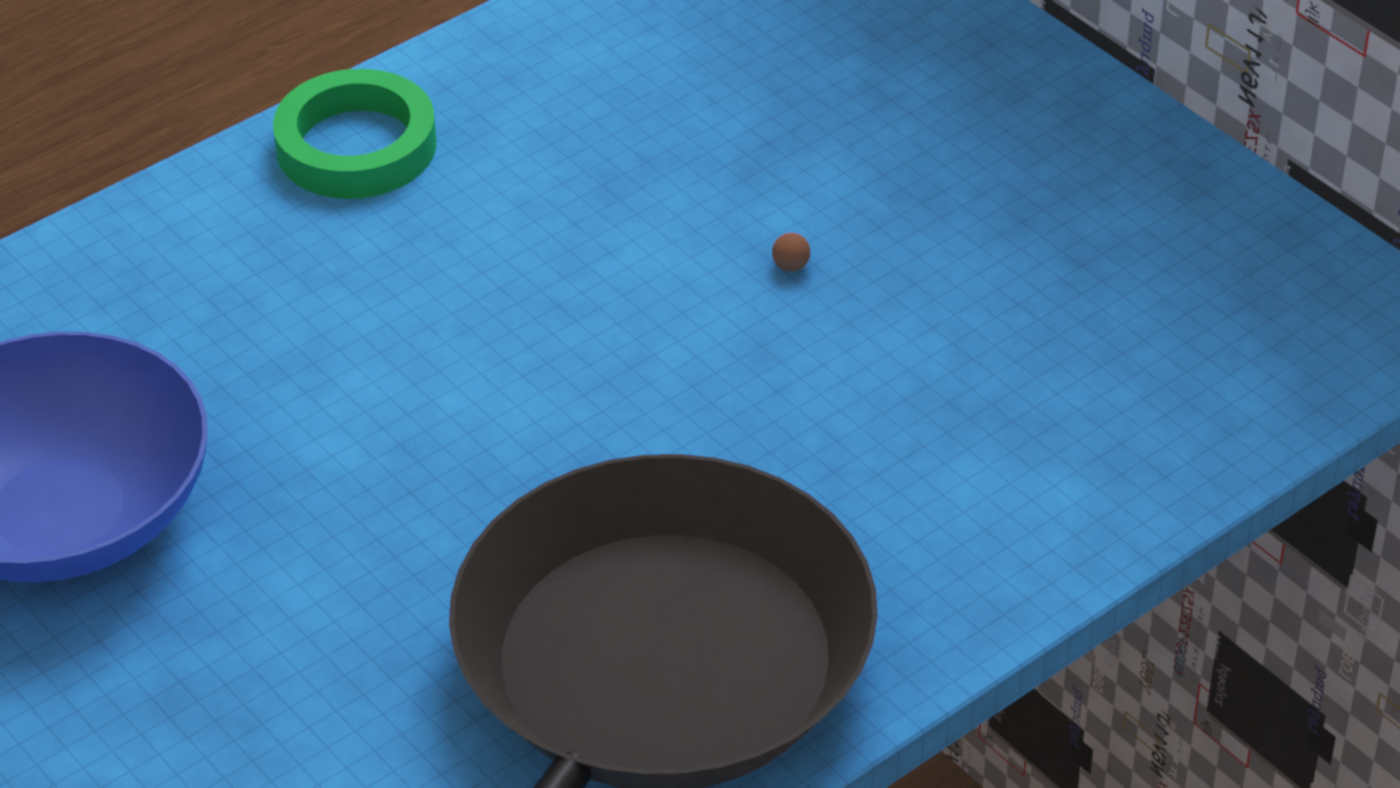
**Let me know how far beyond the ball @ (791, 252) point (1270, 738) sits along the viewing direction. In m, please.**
0.41 metres.

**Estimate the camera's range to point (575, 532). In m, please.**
1.86 metres.

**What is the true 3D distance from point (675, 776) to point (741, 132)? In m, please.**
0.59 metres.

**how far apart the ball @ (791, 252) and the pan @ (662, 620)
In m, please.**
0.31 metres.

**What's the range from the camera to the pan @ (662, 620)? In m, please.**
1.83 metres.

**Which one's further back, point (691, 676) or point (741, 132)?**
Point (741, 132).

